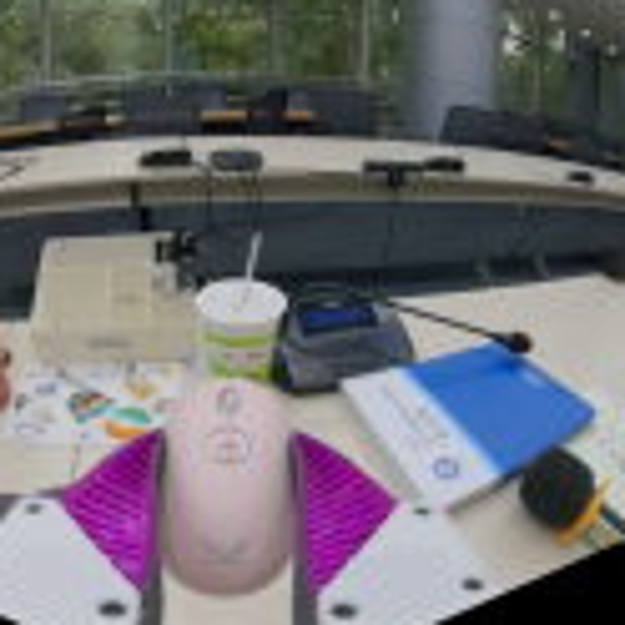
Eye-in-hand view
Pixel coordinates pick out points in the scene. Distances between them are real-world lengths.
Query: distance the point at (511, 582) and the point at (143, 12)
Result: around 17.6 ft
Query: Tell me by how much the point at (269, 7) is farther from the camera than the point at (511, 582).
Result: around 13.0 ft
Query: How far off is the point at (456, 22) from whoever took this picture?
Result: around 10.4 ft
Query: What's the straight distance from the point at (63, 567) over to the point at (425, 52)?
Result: around 14.1 ft
